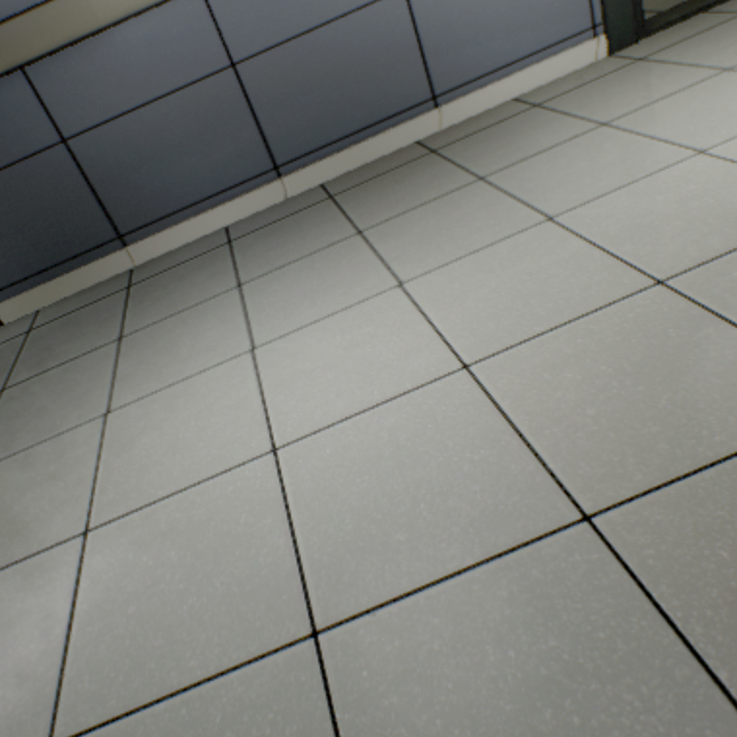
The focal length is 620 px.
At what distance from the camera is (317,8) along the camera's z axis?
256 cm

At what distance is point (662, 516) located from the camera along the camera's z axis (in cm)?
108

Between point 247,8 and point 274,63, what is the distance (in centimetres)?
24

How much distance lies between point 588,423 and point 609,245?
26.7 inches

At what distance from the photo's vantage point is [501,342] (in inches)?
61.3

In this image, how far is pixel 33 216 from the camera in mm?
2654

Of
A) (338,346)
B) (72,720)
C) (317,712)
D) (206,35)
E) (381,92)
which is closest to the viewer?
(317,712)

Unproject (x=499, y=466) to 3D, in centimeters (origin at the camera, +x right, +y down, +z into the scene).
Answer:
(25, 18, 126)

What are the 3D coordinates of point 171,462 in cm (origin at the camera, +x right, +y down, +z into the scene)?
(-52, 24, 159)

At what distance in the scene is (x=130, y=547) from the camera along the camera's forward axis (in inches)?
54.5

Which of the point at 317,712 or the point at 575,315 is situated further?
the point at 575,315

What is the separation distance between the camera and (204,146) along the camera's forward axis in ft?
8.90

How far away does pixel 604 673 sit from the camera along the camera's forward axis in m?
0.92

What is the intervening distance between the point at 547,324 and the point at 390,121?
175 cm

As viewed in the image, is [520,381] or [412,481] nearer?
[412,481]

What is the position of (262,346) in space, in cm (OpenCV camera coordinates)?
(-34, -7, 190)

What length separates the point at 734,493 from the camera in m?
1.08

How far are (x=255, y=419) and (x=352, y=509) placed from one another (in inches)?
17.8

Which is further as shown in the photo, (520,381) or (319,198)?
(319,198)

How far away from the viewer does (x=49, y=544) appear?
4.86ft

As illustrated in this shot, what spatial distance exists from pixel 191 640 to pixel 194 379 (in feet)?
2.92

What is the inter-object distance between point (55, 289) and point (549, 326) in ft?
7.72

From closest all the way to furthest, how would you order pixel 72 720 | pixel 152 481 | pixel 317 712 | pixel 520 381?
pixel 317 712
pixel 72 720
pixel 520 381
pixel 152 481
